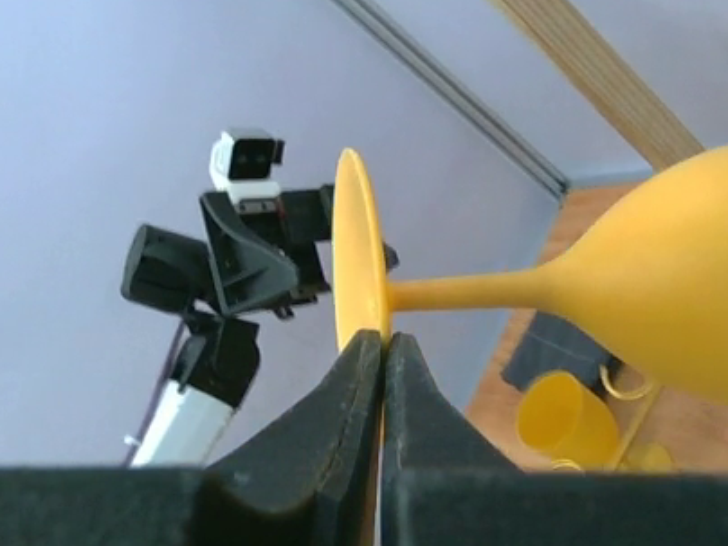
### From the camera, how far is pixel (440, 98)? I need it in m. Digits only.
1.11

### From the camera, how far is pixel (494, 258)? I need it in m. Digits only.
1.17

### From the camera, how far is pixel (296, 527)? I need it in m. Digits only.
0.04

